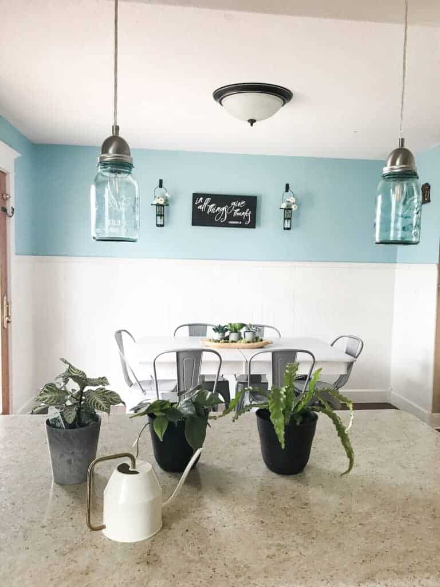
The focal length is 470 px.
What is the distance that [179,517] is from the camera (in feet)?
3.34

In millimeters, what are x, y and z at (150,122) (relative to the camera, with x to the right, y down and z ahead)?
(-526, -1291, 3523)

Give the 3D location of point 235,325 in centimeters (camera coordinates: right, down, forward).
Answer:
(13, 26, 380)

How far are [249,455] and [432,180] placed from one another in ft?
11.9

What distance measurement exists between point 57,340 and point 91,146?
1847mm

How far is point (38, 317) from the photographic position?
14.4 ft

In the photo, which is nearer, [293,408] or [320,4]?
[293,408]

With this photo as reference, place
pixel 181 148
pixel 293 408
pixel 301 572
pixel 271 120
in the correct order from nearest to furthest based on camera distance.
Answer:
pixel 301 572 → pixel 293 408 → pixel 271 120 → pixel 181 148

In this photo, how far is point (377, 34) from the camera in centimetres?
209

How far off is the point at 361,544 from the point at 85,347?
3879 mm

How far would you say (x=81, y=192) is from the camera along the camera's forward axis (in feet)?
14.3

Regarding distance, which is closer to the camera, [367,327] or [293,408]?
[293,408]

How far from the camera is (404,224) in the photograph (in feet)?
4.15

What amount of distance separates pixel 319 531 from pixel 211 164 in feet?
12.9

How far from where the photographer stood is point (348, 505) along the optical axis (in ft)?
3.55

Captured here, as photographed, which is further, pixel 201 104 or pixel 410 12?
pixel 201 104

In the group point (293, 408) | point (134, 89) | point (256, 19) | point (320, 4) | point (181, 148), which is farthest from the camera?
point (181, 148)

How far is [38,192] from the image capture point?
433cm

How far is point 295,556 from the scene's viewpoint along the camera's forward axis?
891mm

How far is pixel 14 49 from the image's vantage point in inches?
90.8

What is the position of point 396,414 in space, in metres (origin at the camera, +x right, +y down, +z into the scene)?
(0.66, 0.45, 1.74)

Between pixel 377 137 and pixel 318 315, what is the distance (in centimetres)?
174

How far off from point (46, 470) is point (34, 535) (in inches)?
11.7
